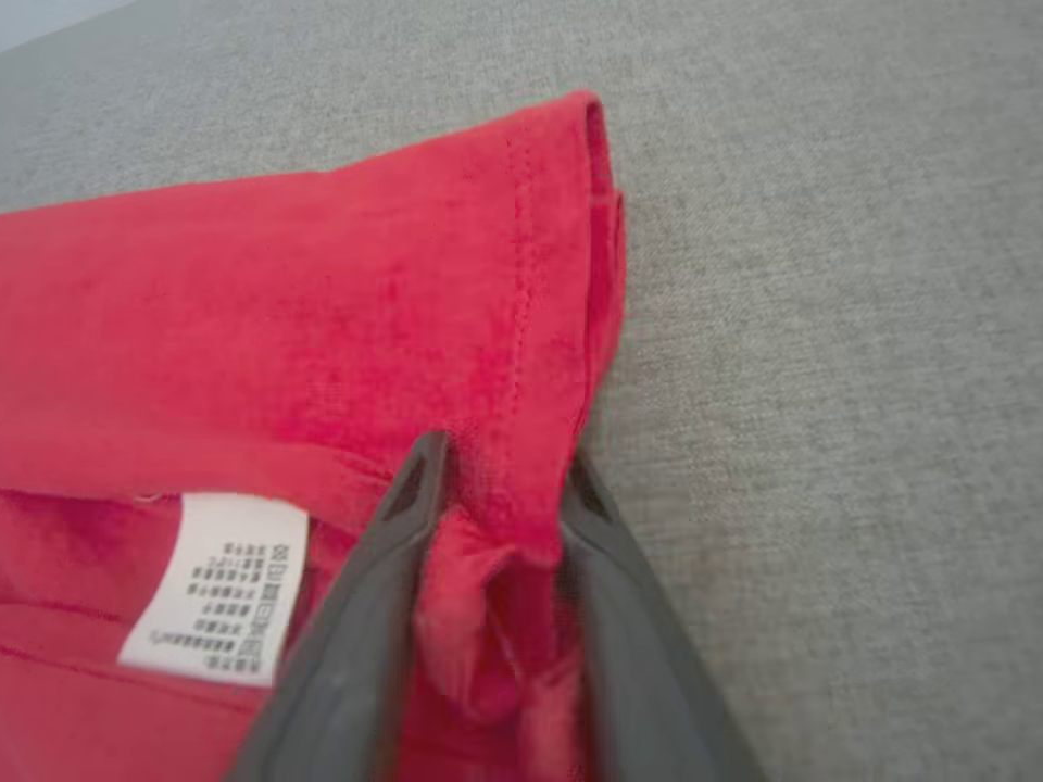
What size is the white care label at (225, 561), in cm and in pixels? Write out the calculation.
Physical size ≈ 3.3 cm
Endpoints: (193, 676), (244, 496)
Size in pixels = √((244 - 193)² + (676 - 496)²) = 187 px
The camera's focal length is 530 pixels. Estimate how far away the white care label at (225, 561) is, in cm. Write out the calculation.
Distance = focal length × physical size / size in pixels = 530 × 3.3 / 187 = 9.4 cm
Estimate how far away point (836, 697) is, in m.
0.077
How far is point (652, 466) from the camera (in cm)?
9.3
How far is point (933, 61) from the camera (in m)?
0.118
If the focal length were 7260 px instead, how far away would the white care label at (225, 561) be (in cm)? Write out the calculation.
Distance = focal length × physical size / size in pixels = 7260 × 3.3 / 187 = 128.1 cm
